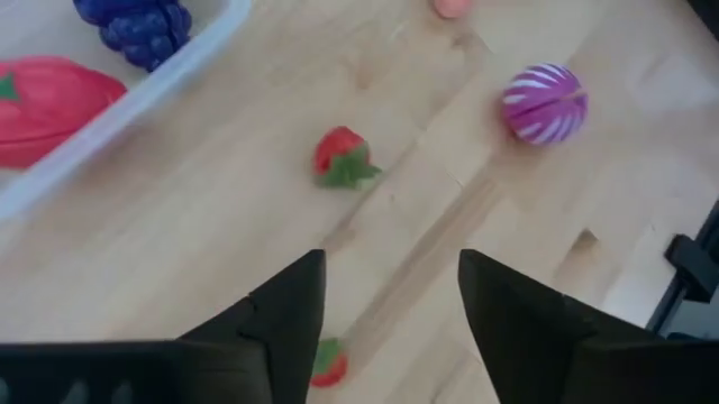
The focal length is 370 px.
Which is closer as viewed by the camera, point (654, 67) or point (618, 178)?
point (618, 178)

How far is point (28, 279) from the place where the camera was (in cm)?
17.7

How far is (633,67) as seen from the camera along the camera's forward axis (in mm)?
310

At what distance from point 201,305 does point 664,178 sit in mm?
368

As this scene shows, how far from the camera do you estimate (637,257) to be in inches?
11.28

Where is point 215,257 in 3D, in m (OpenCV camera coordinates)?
(-0.082, 0.029, 0.202)

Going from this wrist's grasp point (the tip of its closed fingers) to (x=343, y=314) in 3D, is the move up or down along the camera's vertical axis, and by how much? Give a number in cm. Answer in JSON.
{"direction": "down", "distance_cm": 4.7}

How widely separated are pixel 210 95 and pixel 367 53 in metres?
0.10

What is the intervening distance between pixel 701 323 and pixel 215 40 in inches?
16.10

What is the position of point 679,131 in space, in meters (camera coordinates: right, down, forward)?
(0.278, -0.064, 0.316)

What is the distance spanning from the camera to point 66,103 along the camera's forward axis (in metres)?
0.15

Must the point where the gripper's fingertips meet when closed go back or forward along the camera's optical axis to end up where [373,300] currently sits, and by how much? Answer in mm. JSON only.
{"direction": "forward", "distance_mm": 114}

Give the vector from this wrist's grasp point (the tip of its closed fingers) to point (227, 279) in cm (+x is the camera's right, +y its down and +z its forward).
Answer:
(-8.5, 2.3, 9.3)

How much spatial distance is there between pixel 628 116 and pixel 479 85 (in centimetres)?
14.3

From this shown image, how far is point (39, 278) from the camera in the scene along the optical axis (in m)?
0.18

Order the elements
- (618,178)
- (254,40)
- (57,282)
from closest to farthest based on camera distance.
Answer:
(57,282) < (254,40) < (618,178)

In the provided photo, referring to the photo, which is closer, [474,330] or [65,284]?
[474,330]

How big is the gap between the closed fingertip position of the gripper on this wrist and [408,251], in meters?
0.13

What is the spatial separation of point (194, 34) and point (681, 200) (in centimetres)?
39.5

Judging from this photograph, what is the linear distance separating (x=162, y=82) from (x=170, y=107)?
0.05 metres

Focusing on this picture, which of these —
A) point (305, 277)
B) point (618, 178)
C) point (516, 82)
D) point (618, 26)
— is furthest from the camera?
point (618, 26)

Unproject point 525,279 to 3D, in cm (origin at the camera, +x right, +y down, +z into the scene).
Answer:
(3.7, 1.7, 8.3)

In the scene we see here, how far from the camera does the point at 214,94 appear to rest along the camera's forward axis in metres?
0.21

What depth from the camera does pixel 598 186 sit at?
283 millimetres

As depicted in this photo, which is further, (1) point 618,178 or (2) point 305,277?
(1) point 618,178

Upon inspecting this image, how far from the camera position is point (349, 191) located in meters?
0.23

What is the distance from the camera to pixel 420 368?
0.23 m
